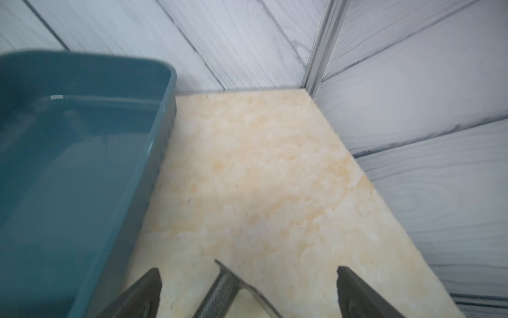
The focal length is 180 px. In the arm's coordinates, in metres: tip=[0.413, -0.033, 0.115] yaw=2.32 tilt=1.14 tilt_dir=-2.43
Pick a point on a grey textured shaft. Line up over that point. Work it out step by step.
Grey textured shaft: pixel (222, 286)
Spot straight below the gripper: (242, 292)
Offset right in the image ≈ -0.018 m
Offset up in the image ≈ -0.001 m
Image right, in the arm's axes = (cos(yaw), sin(yaw)) = (cos(2.32), sin(2.32)) = (-0.681, 0.732)
Image up, in the arm's axes = (-sin(yaw), cos(yaw)) = (-0.732, -0.681)
Move = offset right · image right + offset up · image up = -0.018 · (-0.681, 0.732) + (-0.001) · (-0.732, -0.681) = (0.013, -0.012) m
Target = tip + move = (0.413, -0.033) + (0.013, -0.012) = (0.426, -0.045) m
Distance to move = √(0.013² + (-0.012)²) = 0.018 m
Already lined up (within 0.02 m)? 0.018 < 0.02, so yes
